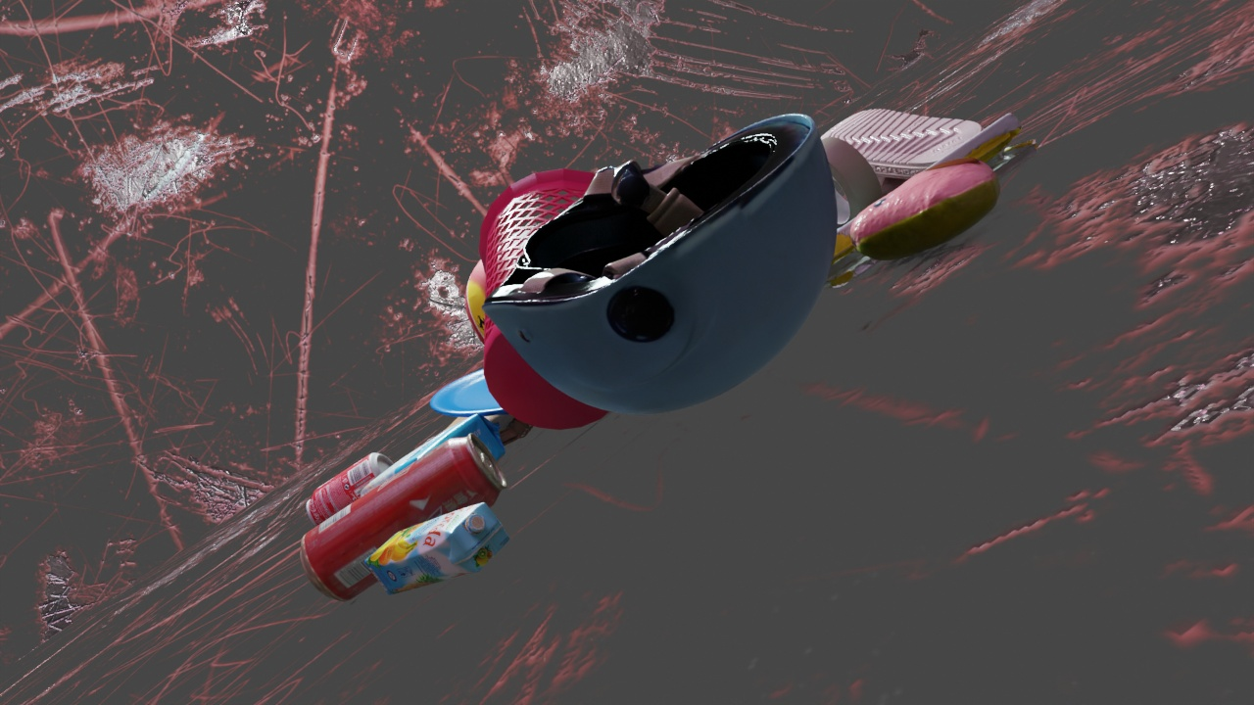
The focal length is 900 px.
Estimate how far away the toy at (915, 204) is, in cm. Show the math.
Endpoints: (858, 251), (993, 170)
Actual size ≈ 11.3 cm
Size in the image = √((993 - 858)² + (251 - 170)²) = 157 px
Depth = focal length · actual size / size in the image = 900 · 11.3 / 157 = 64.8 cm
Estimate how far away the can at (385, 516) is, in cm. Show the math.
Endpoints: (309, 578), (492, 457)
Actual size ≈ 18.2 cm
Size in the image = √((492 - 309)² + (578 - 457)²) = 219 px
Depth = focal length · actual size / size in the image = 900 · 18.2 / 219 = 74.8 cm
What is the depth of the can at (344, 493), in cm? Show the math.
Endpoints: (307, 514), (390, 459)
Actual size ≈ 12.2 cm
Size in the image = √((390 - 307)² + (514 - 459)²) = 100 px
Depth = focal length · actual size / size in the image = 900 · 12.2 / 100 = 109.8 cm
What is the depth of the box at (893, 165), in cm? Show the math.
Endpoints: (830, 283), (1030, 142)
Actual size ≈ 20.1 cm
Size in the image = √((1030 - 830)² + (283 - 142)²) = 245 px
Depth = focal length · actual size / size in the image = 900 · 20.1 / 245 = 73.8 cm
